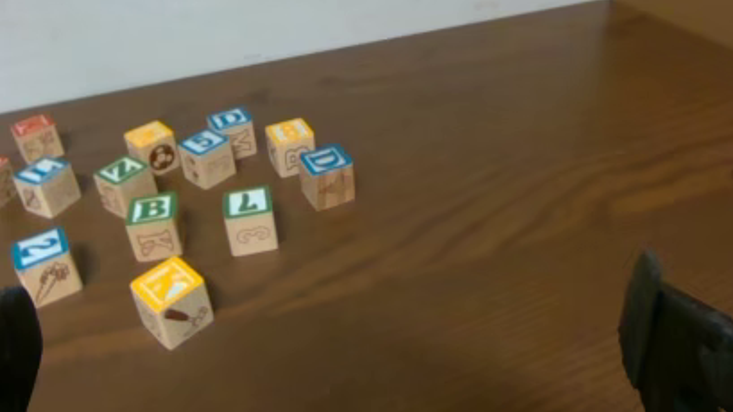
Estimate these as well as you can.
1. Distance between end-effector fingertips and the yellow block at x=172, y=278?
23.4 centimeters
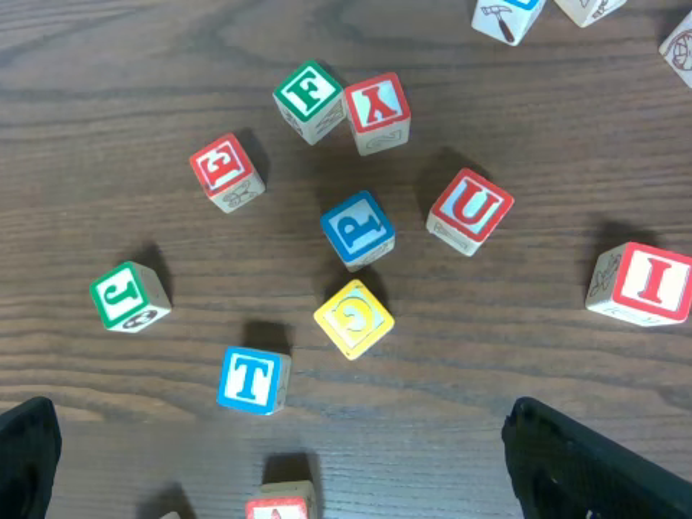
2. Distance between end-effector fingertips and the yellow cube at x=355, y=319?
14.4 centimeters
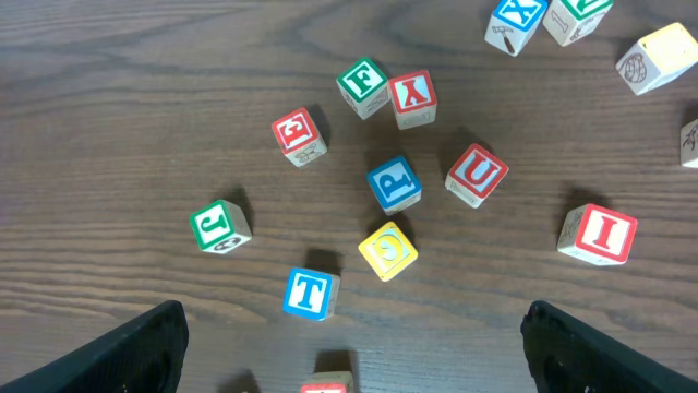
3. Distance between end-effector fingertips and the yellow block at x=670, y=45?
29.0 centimeters
